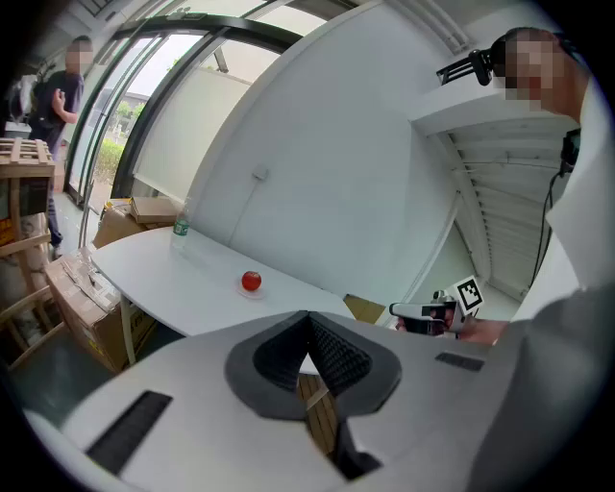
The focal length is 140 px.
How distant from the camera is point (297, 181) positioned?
2.885 ft

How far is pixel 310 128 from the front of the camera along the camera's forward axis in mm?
793

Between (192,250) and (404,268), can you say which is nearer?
(192,250)

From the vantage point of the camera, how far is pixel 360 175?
3.184 feet

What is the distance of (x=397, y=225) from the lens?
1188 mm

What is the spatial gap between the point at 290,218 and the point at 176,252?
2.178 ft

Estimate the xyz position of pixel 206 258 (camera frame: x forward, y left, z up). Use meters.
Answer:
(0.587, 0.469, -0.066)

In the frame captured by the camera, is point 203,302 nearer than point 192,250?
Yes

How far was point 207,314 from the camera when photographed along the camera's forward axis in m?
0.348

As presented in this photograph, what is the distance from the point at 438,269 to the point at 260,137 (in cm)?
310.4

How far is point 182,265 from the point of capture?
453 mm

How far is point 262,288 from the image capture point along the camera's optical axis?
2.034 ft

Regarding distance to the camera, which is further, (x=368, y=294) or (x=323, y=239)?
(x=368, y=294)

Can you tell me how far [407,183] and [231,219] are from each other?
4.799 feet

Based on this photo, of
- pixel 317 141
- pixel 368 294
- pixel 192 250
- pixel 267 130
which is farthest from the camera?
pixel 368 294

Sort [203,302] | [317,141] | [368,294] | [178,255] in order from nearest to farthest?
[203,302] < [178,255] < [317,141] < [368,294]

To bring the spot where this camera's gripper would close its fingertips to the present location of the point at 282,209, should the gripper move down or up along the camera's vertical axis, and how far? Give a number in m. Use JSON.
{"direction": "up", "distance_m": 0.283}

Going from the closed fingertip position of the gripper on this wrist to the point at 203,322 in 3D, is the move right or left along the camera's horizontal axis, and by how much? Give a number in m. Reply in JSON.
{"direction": "left", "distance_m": 0.296}

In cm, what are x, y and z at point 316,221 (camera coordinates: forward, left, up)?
(98.9, -5.9, 16.0)

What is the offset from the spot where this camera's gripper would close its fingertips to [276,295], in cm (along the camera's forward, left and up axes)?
(52.4, 15.3, -18.0)

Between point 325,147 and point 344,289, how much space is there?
1.125 m

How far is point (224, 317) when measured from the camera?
0.378 m

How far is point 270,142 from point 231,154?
24.8 centimetres

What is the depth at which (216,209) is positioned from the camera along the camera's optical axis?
0.801 metres

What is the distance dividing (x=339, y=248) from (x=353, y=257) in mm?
154

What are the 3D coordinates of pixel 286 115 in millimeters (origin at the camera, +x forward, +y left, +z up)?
(733, 134, 815)

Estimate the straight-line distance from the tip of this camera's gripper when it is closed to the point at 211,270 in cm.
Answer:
59.9
